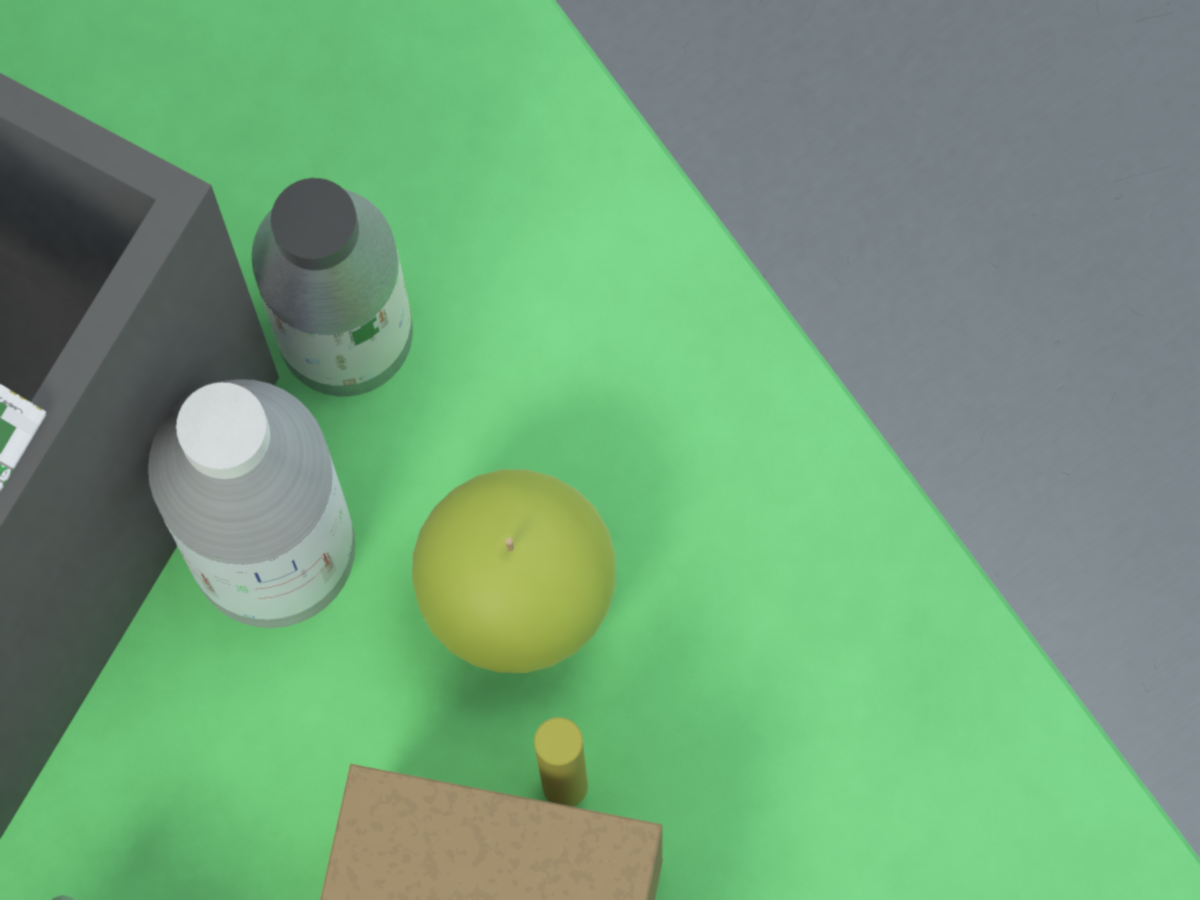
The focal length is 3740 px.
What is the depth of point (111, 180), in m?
1.227
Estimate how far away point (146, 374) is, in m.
1.259
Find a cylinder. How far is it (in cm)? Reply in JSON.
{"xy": [561, 761], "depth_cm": 130.2}
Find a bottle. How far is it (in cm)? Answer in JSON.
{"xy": [333, 288], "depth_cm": 132.8}
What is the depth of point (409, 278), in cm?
144.1
